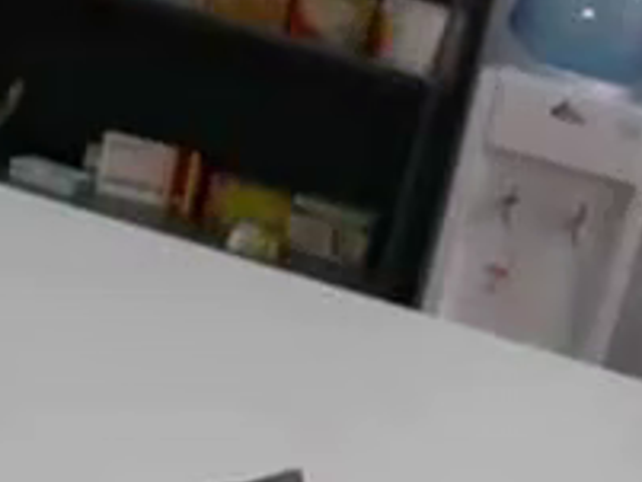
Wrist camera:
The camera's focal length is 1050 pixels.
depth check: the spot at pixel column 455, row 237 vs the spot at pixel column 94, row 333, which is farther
It's the spot at pixel column 455, row 237.
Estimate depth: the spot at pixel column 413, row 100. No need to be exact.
1.9 m, roughly.
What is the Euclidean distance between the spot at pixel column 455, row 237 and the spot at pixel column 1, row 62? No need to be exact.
Roughly 1.0 m.
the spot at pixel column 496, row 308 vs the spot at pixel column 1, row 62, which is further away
I'd go with the spot at pixel column 1, row 62.
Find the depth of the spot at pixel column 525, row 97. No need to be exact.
About 1.5 m from the camera.
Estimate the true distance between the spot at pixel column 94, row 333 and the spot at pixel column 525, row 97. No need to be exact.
roughly 1.1 m
